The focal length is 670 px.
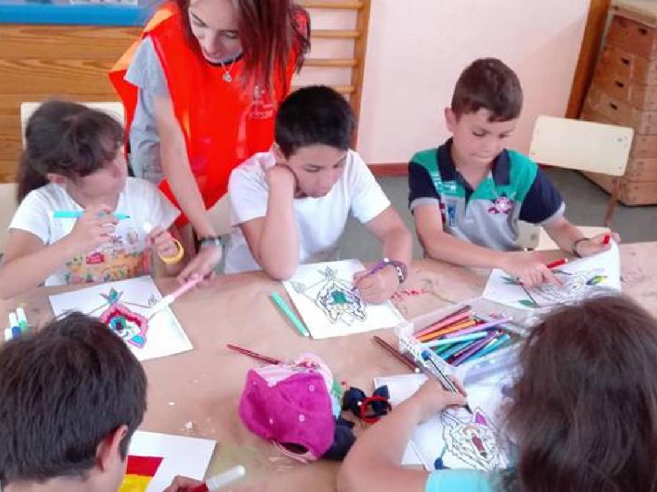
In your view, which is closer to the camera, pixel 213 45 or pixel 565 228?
pixel 213 45

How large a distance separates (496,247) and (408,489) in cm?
96

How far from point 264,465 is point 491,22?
9.53ft

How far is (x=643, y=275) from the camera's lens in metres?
1.45

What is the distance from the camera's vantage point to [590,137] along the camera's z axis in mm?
2074

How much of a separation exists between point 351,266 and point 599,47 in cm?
275

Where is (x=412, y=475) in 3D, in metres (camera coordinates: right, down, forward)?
(0.11, 0.29, 0.85)

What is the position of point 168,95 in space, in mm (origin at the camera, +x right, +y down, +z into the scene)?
(-341, -321, 1430)

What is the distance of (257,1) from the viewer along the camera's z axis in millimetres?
1234

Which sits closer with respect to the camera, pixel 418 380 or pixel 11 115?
pixel 418 380

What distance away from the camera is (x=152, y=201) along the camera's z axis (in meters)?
1.44

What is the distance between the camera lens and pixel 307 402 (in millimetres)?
912

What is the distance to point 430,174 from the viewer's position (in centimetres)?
160

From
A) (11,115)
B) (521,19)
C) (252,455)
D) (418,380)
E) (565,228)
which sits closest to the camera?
(252,455)

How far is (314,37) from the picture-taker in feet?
10.1

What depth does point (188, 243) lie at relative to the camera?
1.61 m

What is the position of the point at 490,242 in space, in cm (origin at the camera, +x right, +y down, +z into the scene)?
(40, -1, 166)

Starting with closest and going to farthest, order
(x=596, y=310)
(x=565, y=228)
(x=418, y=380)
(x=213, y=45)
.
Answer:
(x=596, y=310), (x=418, y=380), (x=213, y=45), (x=565, y=228)

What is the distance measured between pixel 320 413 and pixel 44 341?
0.37 metres

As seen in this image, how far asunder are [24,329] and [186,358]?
261 millimetres

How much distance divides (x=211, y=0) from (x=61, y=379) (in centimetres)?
79

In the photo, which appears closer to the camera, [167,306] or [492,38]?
[167,306]

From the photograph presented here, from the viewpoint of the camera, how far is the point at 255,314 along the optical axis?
1200mm
